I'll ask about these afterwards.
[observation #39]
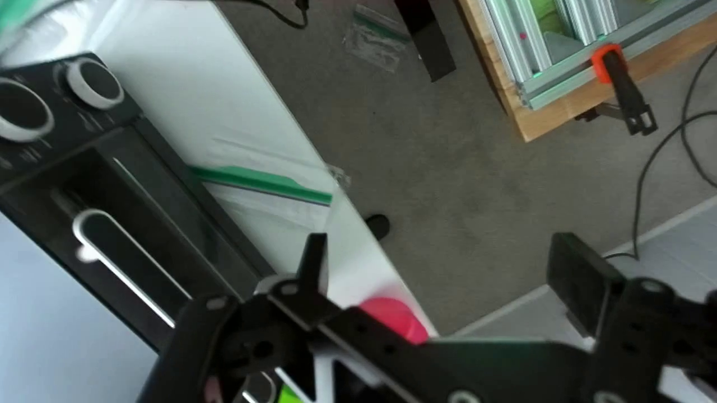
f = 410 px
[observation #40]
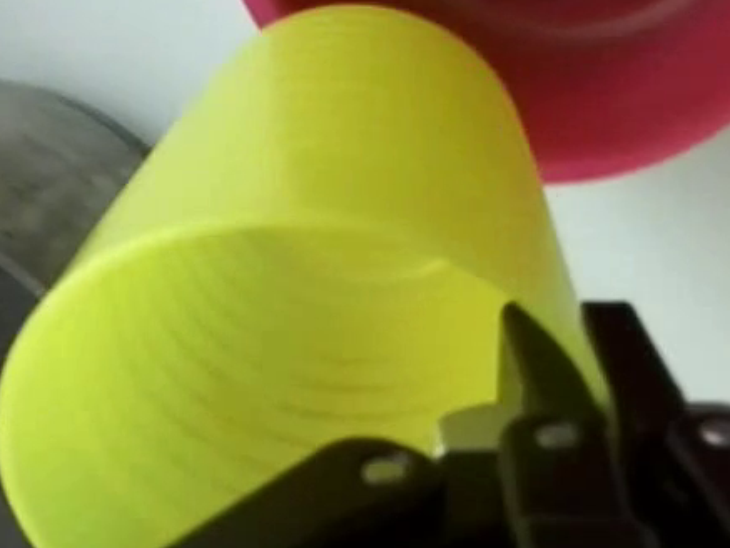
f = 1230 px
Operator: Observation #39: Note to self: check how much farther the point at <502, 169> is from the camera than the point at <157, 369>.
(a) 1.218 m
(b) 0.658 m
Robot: (a)
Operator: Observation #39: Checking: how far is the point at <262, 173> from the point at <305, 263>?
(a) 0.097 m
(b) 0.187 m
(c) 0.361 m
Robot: (c)
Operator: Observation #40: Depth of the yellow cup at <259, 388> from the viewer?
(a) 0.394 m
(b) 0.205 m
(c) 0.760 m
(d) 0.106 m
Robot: (b)
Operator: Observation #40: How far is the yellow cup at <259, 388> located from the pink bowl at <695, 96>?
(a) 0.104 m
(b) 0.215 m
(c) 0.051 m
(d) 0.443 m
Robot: (a)
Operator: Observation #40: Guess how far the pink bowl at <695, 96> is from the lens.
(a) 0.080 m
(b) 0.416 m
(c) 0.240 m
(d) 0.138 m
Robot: (c)
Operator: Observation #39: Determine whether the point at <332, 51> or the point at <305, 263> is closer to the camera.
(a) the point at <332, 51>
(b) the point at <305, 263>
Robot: (b)
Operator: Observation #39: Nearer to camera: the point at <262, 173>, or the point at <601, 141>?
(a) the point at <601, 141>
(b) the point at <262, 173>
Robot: (b)
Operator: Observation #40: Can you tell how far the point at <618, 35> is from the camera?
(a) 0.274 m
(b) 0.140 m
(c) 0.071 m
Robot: (a)
